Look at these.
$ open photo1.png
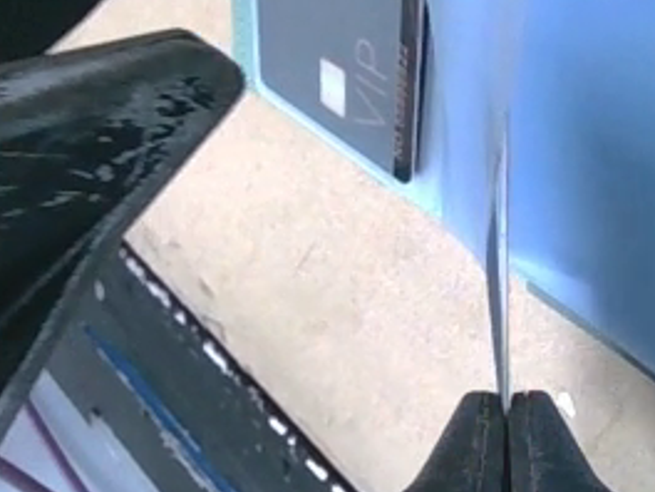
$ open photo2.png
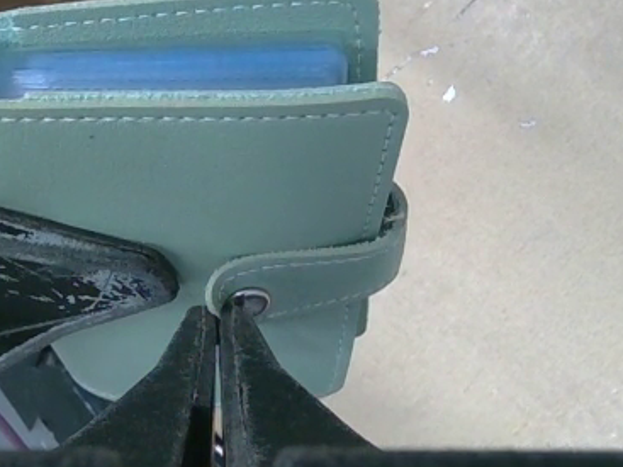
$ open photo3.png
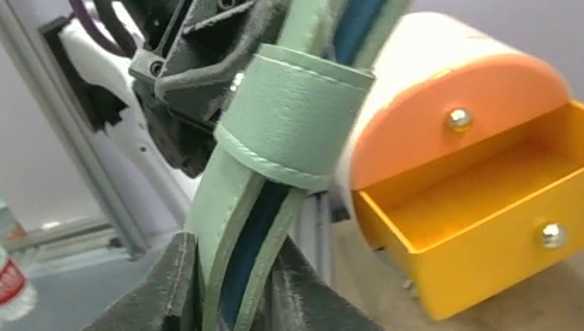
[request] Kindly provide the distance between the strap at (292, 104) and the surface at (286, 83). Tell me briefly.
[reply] Somewhere around 0.4cm.
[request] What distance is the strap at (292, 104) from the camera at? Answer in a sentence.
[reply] I'd estimate 10.3cm.
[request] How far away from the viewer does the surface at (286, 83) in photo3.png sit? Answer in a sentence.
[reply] It's roughly 10.4cm from the lens.
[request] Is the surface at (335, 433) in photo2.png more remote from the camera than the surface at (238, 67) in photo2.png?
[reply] No.
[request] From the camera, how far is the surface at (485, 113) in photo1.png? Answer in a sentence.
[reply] It's 18.9cm away.
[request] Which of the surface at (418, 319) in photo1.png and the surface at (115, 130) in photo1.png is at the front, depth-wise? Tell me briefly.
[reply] Should be the surface at (115, 130) in photo1.png.
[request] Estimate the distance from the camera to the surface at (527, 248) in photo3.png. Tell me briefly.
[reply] Approximately 51.4cm.
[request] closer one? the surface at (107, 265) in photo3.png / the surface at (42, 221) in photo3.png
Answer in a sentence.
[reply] It looks like the surface at (107, 265) in photo3.png is nearer.
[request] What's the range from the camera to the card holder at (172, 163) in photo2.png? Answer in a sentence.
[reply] The card holder at (172, 163) in photo2.png sits about 12.5cm away.
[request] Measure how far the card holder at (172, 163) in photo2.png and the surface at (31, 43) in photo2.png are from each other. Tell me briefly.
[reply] About 3.1cm apart.
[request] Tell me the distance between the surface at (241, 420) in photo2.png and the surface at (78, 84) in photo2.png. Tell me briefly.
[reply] ~6.6cm
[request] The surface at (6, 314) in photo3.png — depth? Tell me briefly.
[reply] 87.1cm from the camera.
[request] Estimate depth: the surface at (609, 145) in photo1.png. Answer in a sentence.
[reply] The surface at (609, 145) in photo1.png sits about 17.4cm away.
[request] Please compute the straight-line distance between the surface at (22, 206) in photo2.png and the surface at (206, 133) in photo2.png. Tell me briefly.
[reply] Approximately 3.8cm.
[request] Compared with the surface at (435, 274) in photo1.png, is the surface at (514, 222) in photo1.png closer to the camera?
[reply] Yes.
